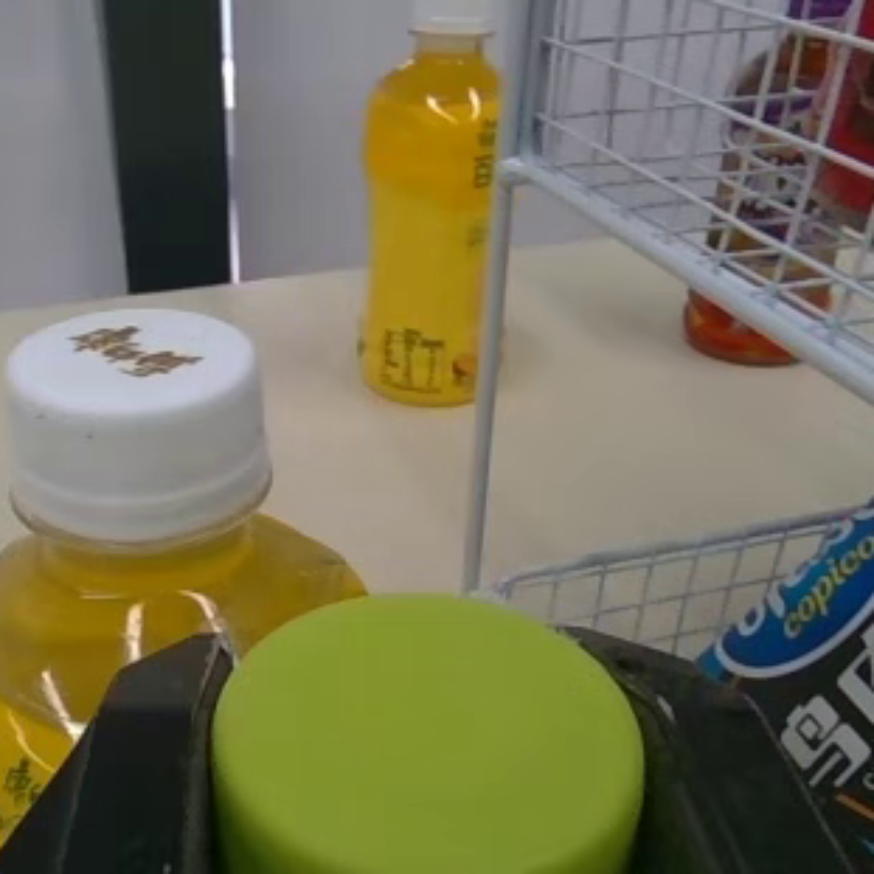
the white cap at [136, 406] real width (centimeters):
3
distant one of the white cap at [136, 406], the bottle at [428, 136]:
bottle
